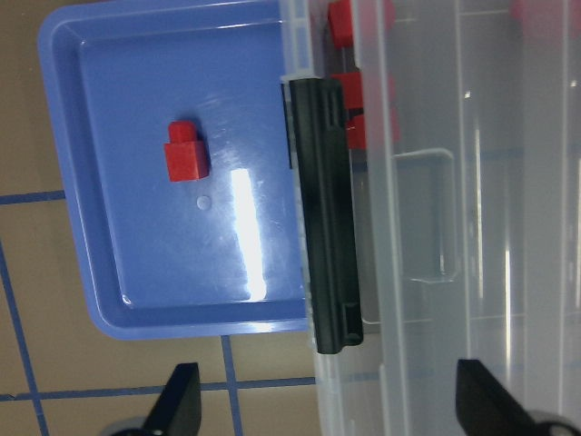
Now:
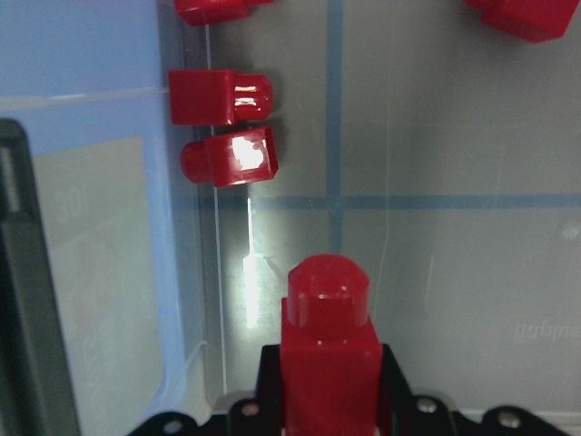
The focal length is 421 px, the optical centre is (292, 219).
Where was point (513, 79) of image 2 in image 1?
[549, 66]
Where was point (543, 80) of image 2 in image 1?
[569, 65]
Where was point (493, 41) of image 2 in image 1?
[533, 43]
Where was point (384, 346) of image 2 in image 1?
on the gripper
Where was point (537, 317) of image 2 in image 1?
out of view
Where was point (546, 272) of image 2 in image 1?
out of view
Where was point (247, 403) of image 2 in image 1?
on the gripper
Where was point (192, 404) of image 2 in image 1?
hidden
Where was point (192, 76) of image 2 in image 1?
[349, 78]
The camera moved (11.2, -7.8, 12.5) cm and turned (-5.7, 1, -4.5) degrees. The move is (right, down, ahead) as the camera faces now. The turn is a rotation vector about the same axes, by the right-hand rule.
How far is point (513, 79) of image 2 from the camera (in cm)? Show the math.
Match in image 1: (549, 66)
Lens distortion: small
Corrected for the turn = (549, 66) rotated by (5.7, -1, 4.5) degrees = (562, 40)
Shift in x = 562 - 513 = 49 px
Pixels from centre = 562 - 292 = 270 px
Depth = (focal length · move right - pixels from centre · move ahead) / shift = (421 · 11.2 - 270 · 12.5) / 49 = (4715.2 - 3375) / 49 = 1340.2 / 49 = 27.4 cm
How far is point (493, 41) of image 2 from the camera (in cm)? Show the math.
Match in image 1: (533, 43)
Lens distortion: small
Corrected for the turn = (533, 43) rotated by (5.7, -1, 4.5) degrees = (549, 14)
Shift in x = 549 - 493 = 56 px
Pixels from centre = 549 - 292 = 257 px
Depth = (focal length · move right - pixels from centre · move ahead) / shift = (421 · 11.2 - 257 · 12.5) / 56 = (4715.2 - 3212.5) / 56 = 1502.7 / 56 = 26.8 cm
